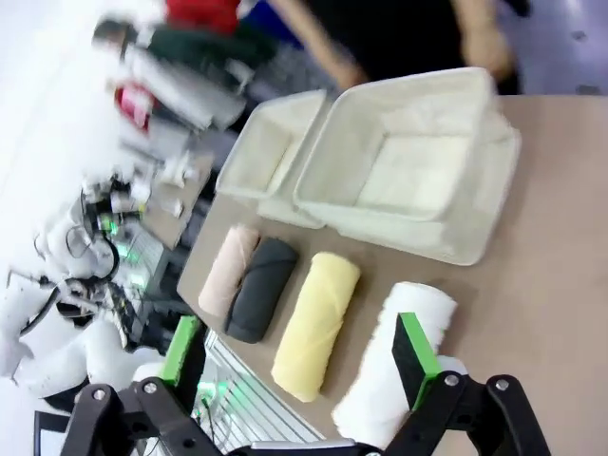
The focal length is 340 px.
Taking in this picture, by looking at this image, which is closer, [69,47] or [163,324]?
[163,324]

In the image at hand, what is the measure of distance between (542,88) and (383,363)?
1.50 meters

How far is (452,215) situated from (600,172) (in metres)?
0.22

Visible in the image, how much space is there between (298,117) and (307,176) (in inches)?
9.16

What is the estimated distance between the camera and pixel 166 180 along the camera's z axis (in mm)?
2264

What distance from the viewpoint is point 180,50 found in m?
1.52

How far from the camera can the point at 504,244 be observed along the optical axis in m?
0.39

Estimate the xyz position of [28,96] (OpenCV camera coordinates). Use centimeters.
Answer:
(-307.0, -154.9, 273.9)

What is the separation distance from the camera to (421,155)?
0.56 m

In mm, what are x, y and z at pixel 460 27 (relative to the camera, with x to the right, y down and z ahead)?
(293, -394, 525)

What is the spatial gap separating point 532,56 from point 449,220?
1.58 metres

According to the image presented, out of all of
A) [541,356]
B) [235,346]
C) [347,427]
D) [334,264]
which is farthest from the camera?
[235,346]

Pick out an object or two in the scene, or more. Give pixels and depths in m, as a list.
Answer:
- white towel (374, 389): 0.366 m

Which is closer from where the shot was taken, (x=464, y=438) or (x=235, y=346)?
(x=464, y=438)

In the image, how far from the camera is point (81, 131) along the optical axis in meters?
3.23

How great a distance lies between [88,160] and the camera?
3.33 m

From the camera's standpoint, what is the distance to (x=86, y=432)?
67 millimetres

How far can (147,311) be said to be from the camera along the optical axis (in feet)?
5.89
